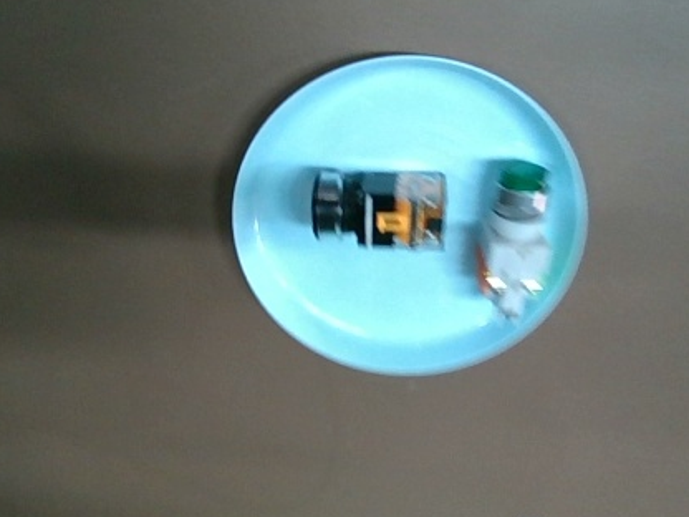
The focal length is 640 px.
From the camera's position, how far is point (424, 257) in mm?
364

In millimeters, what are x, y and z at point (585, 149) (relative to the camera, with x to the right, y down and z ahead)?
(125, -56, 331)

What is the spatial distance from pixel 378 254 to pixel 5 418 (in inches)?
11.49

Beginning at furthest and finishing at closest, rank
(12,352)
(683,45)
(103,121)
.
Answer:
(12,352), (103,121), (683,45)

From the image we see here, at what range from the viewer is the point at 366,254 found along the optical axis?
36.4 cm

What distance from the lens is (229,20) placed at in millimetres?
311

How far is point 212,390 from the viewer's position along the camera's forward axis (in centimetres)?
42.5

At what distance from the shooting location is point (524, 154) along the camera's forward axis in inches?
12.94

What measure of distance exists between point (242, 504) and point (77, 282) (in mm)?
211

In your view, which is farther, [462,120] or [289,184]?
[289,184]

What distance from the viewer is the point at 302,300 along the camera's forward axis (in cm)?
37.9

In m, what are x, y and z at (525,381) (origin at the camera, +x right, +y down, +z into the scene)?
(0.117, 0.080, 0.406)

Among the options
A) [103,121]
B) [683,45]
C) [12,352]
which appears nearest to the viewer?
[683,45]

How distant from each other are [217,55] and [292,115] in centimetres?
4.5

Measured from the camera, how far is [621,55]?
0.306 meters

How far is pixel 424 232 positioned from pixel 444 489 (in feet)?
0.760

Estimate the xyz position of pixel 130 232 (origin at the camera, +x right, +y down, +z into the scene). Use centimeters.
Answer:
(-12.1, -1.4, 37.0)

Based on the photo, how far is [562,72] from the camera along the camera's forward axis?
12.29 inches

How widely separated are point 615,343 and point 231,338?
0.785ft

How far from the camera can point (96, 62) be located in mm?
324

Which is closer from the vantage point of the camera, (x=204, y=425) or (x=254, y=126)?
(x=254, y=126)

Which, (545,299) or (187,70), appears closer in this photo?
(187,70)

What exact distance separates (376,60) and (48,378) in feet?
0.982
